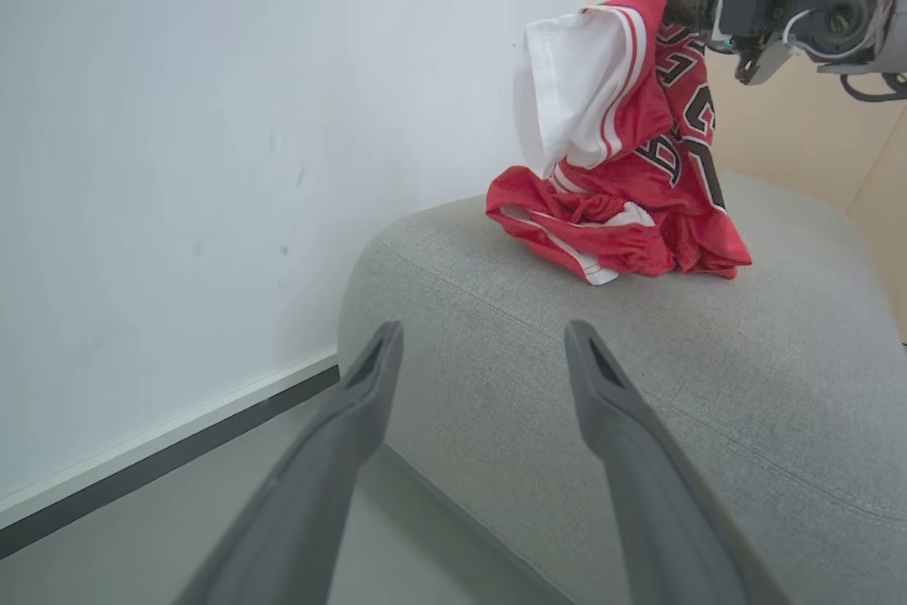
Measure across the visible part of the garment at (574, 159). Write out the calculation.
Real span ≈ 17.8 cm
Opposite edges: (499, 176), (713, 130)
Span in pixels = √((713 - 499)² + (176 - 130)²) = 219 px
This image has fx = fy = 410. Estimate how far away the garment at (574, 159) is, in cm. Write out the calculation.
Distance from the camera = focal length · real span / span in pixels = 410 · 17.8 / 219 = 33.3 cm
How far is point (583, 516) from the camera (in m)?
0.319
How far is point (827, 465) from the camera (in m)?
0.255
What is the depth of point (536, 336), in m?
0.332
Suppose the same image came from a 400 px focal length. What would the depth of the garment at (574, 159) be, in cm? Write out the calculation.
Distance from the camera = focal length · real span / span in pixels = 400 · 17.8 / 219 = 32.5 cm
